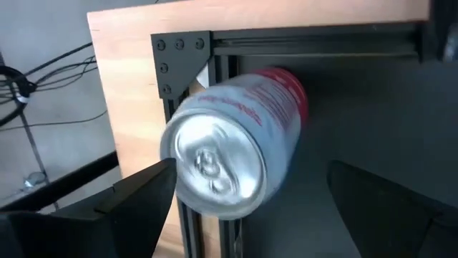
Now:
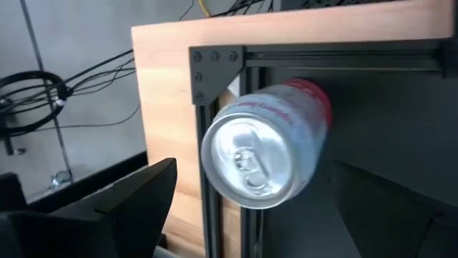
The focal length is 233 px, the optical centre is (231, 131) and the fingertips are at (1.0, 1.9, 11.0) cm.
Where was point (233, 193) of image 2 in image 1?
[198, 198]
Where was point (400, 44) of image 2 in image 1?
[377, 26]
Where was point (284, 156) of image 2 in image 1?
[250, 157]
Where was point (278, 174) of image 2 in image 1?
[244, 178]
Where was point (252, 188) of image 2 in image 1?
[217, 193]
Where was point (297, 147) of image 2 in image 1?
[264, 146]
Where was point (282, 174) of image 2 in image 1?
[249, 178]
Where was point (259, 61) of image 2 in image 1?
[228, 49]
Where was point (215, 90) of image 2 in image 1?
[183, 82]
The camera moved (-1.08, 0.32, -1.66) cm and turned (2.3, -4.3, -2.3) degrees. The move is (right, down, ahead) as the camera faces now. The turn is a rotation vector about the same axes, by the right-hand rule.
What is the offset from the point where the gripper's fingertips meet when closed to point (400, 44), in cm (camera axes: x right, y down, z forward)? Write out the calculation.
In image 1: (377, 26)
Lens distortion: small
With the camera's turn undone = (377, 26) rotated by (-2.3, 4.3, 2.3) degrees = (404, 38)
Disparity in y = 38 - 44 = -6 px, too small to triangulate
Estimated depth ≈ 16.1 cm
Right of the camera ≈ 11.9 cm
Down from the camera ≈ -6.1 cm
From the fingertips = (right, down, depth) - fingertips = (11.9, -6.1, 16.1) - (1.0, 1.9, 11.0) = (10.9, -8.0, 5.1) cm
Is that point where the fingertips would close? no
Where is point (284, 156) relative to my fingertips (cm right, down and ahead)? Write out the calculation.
In image 1: (250, 157)
Lens distortion: small
With the camera's turn undone = (250, 157) rotated by (-2.3, 4.3, 2.3) degrees = (267, 168)
Disparity in x = 267 - 284 = -17 px
Pixels from centre = 267 - 231 = 36 px
Depth = (focal length * move right - pixels from centre * move ahead) / disparity = (233 * (-1.08) - 36 * (-1.66)) / (-17) = (-251.64 - (-59.76)) / (-17) = -191.88 / (-17) = 11.3 cm
Right of the camera = (x - centre x) * depth / focal length = (284 - 231) * 11.3 / 233 = 2.6 cm
Down from the camera = (y - centre y) * depth / focal length = (156 - 131) * 11.3 / 233 = 1.2 cm
From the fingertips = (right, down, depth) - fingertips = (2.6, 1.2, 11.3) - (1.0, 1.9, 11.0) = (1.6, -0.7, 0.3) cm
Is that point where the fingertips would close? maybe
